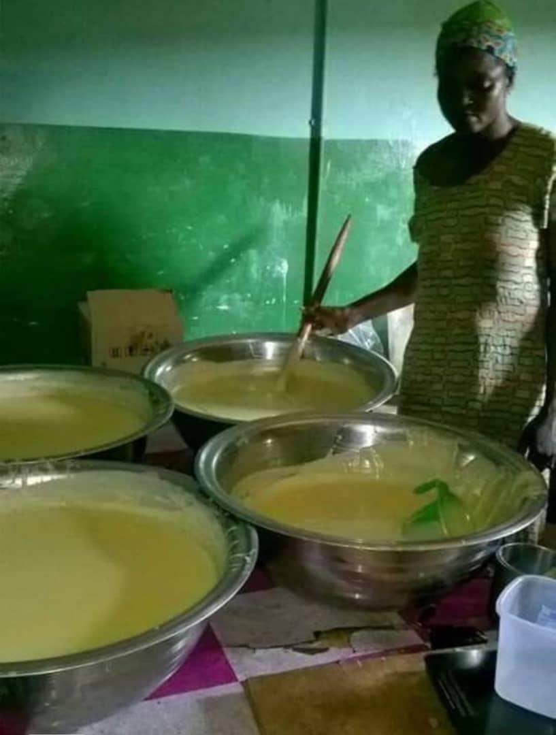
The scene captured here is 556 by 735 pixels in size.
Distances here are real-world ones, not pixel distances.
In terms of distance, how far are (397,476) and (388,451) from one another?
45 millimetres

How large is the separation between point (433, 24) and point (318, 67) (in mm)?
374

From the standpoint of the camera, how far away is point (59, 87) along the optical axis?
2100 millimetres

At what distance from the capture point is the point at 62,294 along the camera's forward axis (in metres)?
2.24

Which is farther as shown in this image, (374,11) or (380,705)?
(374,11)

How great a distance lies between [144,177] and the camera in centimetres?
225

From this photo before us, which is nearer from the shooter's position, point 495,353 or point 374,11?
point 495,353

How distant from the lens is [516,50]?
1.57m

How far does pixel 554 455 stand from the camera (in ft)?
4.85

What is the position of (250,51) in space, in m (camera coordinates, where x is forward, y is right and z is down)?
(2.26, -0.07, -0.83)

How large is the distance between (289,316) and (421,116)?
2.32 ft

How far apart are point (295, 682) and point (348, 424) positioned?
51 centimetres

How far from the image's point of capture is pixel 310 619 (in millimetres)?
1222

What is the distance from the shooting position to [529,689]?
3.32 feet

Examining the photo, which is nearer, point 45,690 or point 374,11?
point 45,690

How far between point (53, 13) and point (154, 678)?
168cm

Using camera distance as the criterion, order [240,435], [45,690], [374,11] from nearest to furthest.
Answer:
[45,690]
[240,435]
[374,11]

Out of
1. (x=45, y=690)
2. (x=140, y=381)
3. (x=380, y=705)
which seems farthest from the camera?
(x=140, y=381)

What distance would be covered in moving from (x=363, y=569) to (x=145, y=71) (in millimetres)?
1560

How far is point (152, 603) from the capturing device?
42.0 inches

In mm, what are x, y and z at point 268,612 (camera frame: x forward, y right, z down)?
(1240, -14, 354)

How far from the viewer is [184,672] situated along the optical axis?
43.4 inches

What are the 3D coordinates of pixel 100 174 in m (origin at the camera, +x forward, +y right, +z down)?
(2.20, -0.46, -0.49)
